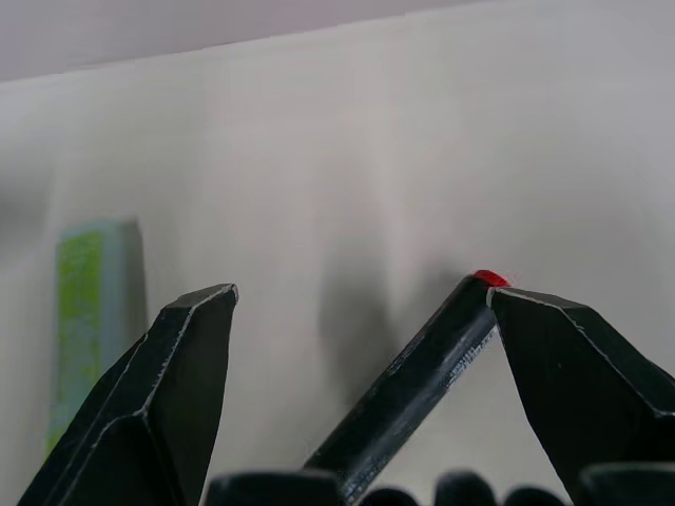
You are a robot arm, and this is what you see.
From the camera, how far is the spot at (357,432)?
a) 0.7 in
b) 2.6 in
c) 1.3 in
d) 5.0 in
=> d) 5.0 in
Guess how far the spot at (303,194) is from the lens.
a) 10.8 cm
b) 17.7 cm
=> b) 17.7 cm
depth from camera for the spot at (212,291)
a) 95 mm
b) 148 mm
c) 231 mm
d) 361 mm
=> a) 95 mm
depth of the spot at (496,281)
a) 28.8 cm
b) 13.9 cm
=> b) 13.9 cm
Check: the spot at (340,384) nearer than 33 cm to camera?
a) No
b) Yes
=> b) Yes
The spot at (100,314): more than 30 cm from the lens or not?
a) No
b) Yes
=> a) No
